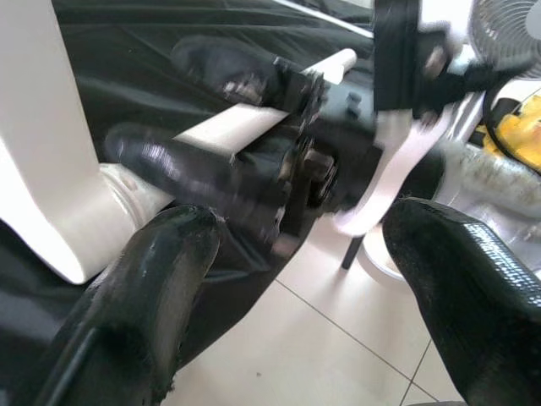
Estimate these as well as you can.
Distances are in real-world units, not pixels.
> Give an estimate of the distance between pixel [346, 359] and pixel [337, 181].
81.0 cm
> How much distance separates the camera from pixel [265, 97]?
15.1 cm
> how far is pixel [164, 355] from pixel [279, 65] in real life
12.3 cm
